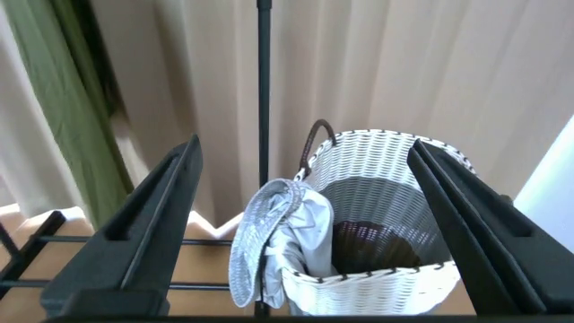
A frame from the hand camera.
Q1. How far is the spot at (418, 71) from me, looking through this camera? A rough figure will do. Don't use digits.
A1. Twenty-eight inches.

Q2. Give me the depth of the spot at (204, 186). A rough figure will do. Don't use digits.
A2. Thirty-eight inches.

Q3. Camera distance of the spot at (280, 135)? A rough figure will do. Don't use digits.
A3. Thirty-three inches.

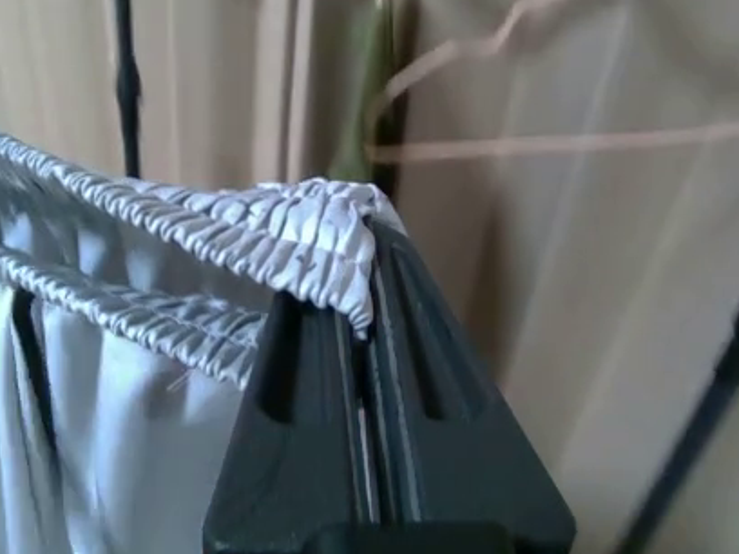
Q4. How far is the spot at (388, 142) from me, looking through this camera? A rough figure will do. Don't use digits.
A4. Thirty inches.

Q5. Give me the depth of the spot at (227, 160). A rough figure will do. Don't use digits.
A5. Thirty-two inches.

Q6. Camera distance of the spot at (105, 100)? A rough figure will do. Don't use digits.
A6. Thirty-five inches.

